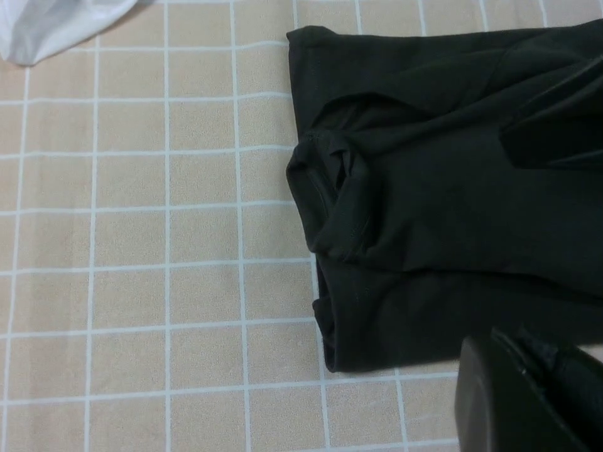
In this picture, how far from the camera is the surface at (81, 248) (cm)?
36.1 cm.
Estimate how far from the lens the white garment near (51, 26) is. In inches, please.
15.3 in.
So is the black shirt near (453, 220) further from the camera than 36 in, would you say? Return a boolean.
False
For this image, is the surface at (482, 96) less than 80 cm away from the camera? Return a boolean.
True
